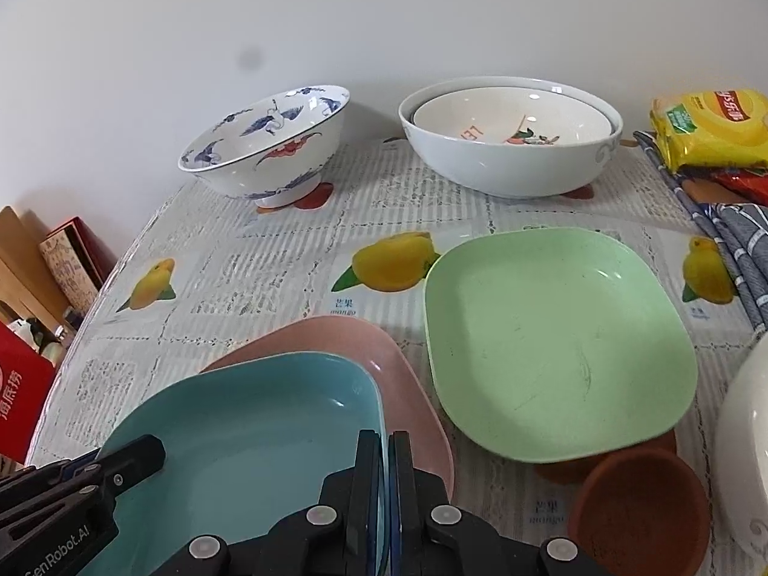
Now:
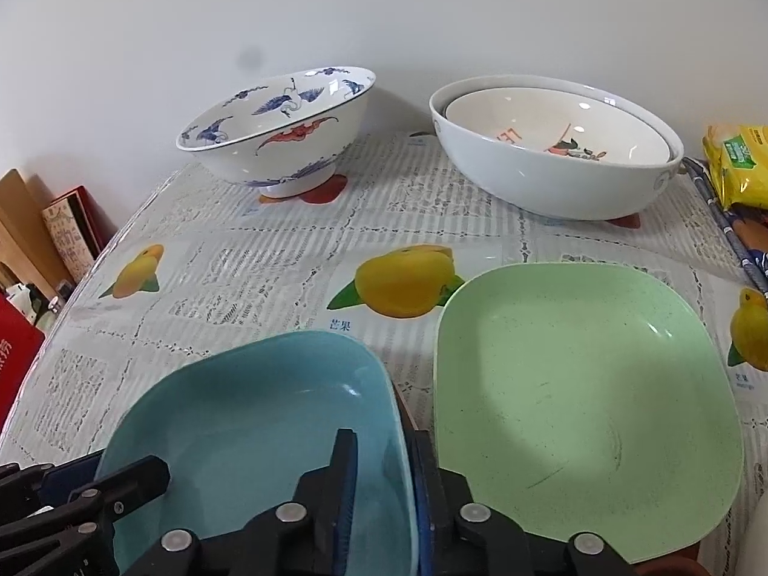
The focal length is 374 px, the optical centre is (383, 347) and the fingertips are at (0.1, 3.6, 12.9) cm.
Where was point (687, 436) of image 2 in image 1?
[648, 359]
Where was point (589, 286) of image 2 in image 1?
[549, 247]
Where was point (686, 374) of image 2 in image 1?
[639, 308]
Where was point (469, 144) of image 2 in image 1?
[435, 144]
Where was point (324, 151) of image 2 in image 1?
[311, 163]
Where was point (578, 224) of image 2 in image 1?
[537, 200]
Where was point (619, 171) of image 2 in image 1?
[567, 150]
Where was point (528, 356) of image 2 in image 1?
[502, 308]
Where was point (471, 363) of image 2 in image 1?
[455, 318]
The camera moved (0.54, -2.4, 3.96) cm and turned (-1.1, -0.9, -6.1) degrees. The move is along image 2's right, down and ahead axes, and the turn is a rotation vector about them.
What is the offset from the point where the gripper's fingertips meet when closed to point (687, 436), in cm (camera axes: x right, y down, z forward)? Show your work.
Same point in image 1: (648, 359)
Lens distortion: too large to triangulate
Depth by eye: about 13.6 cm
Right of the camera: about 15.1 cm
Down from the camera: about 4.4 cm
Offset = (right, down, depth) - fingertips = (15.1, 4.4, 13.6) - (0.1, 3.6, 12.9) = (15.0, 0.8, 0.7) cm
Between the fingers? no
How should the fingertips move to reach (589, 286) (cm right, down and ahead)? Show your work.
Same point in image 1: (549, 247)
Lens distortion: noticeable, but triangulation still works here
With the camera's turn undone = (549, 247) rotated by (1.1, 0.9, 6.1) degrees = (567, 257)
Shift in y = 257 - 286 = -29 px
Pixels from centre = 257 - 347 = -90 px
Depth = (focal length * move down - pixels from centre * move ahead) / shift = (374 * (-2.4) - (-90) * 3.96) / (-29) = (-897.6 - (-356.4)) / (-29) = -541.2 / (-29) = 18.7 cm
Right of the camera: about 11.7 cm
Down from the camera: about -3.4 cm
Offset = (right, down, depth) - fingertips = (11.7, -3.4, 18.7) - (0.1, 3.6, 12.9) = (11.6, -7.0, 5.8) cm
Between the fingers? no
